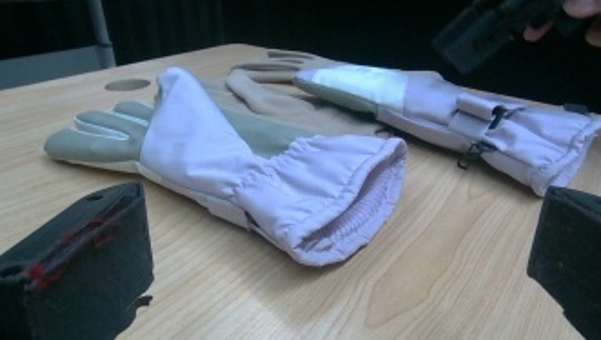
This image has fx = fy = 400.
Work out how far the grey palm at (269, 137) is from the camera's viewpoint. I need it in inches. Close to 10.5 inches.
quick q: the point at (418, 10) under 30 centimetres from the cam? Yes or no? no
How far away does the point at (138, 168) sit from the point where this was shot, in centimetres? 24.8 centimetres from the camera.
